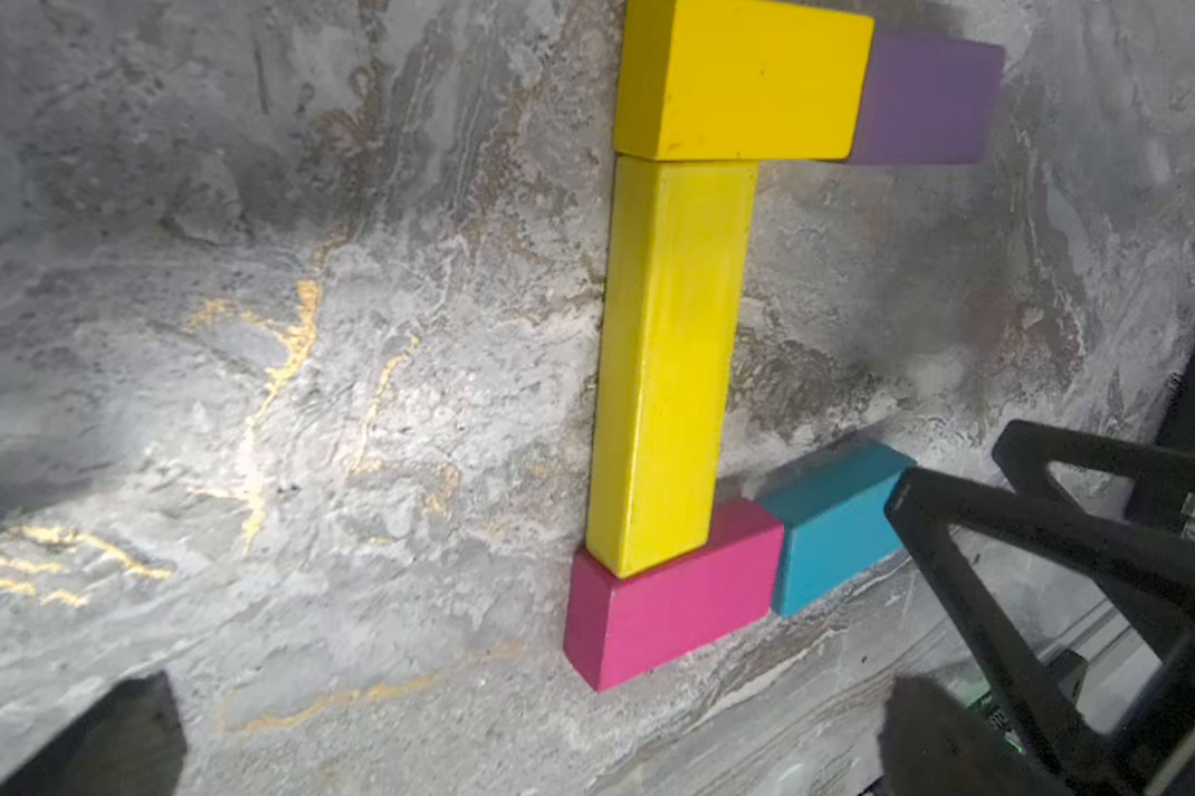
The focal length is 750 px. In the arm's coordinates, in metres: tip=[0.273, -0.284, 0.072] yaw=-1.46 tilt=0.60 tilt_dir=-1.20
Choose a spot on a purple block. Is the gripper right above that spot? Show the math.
Purple block: pixel (928, 101)
Where the gripper would land: (351, 494)
Error right in the picture ≈ 0.148 m
Error up in the picture ≈ 0.063 m
Picture right, in the arm's axes = (cos(yaw), sin(yaw)) = (cos(-1.46), sin(-1.46)) = (0.111, -0.994)
Picture up, in the arm's axes = (-sin(yaw), cos(yaw)) = (0.994, 0.111)
Move = error right × picture right + error up × picture up = 0.148 × (0.111, -0.994) + 0.063 × (0.994, 0.111) = (0.079, -0.140) m
Goal = tip + move = (0.273, -0.284) + (0.079, -0.140) = (0.352, -0.424) m
Distance to move = √(0.079² + (-0.140)²) = 0.161 m
Lined up (within 0.02 m)? 0.161 ≥ 0.02, so no
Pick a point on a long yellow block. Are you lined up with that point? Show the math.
Long yellow block: pixel (682, 208)
Where the gripper would land: (351, 494)
Error right in the picture ≈ 0.068 m
Error up in the picture ≈ 0.047 m
Picture right, in the arm's axes = (cos(yaw), sin(yaw)) = (cos(-1.46), sin(-1.46)) = (0.111, -0.994)
Picture up, in the arm's axes = (-sin(yaw), cos(yaw)) = (0.994, 0.111)
Move = error right × picture right + error up × picture up = 0.068 × (0.111, -0.994) + 0.047 × (0.994, 0.111) = (0.054, -0.062) m
Goal = tip + move = (0.273, -0.284) + (0.054, -0.062) = (0.327, -0.346) m
Distance to move = √(0.054² + (-0.062)²) = 0.082 m
Lined up (within 0.02 m)? 0.082 ≥ 0.02, so no
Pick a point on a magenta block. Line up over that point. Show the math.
Magenta block: pixel (638, 622)
Where the gripper would land: (351, 494)
Error right in the picture ≈ 0.062 m
Error up in the picture ≈ -0.046 m
Picture right, in the arm's axes = (cos(yaw), sin(yaw)) = (cos(-1.46), sin(-1.46)) = (0.111, -0.994)
Picture up, in the arm's axes = (-sin(yaw), cos(yaw)) = (0.994, 0.111)
Move = error right × picture right + error up × picture up = 0.062 × (0.111, -0.994) + (-0.046) × (0.994, 0.111) = (-0.039, -0.067) m
Goal = tip + move = (0.273, -0.284) + (-0.039, -0.067) = (0.234, -0.351) m
Distance to move = √((-0.039)² + (-0.067)²) = 0.078 m
Lined up to begin with (within 0.02 m)? 0.078 ≥ 0.02, so no
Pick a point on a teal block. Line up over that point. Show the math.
Teal block: pixel (839, 538)
Where the gripper would land: (351, 494)
Error right in the picture ≈ 0.139 m
Error up in the picture ≈ -0.054 m
Picture right, in the arm's axes = (cos(yaw), sin(yaw)) = (cos(-1.46), sin(-1.46)) = (0.111, -0.994)
Picture up, in the arm's axes = (-sin(yaw), cos(yaw)) = (0.994, 0.111)
Move = error right × picture right + error up × picture up = 0.139 × (0.111, -0.994) + (-0.054) × (0.994, 0.111) = (-0.038, -0.144) m
Goal = tip + move = (0.273, -0.284) + (-0.038, -0.144) = (0.235, -0.428) m
Distance to move = √((-0.038)² + (-0.144)²) = 0.149 m
Lined up to begin with (within 0.02 m)? 0.149 ≥ 0.02, so no
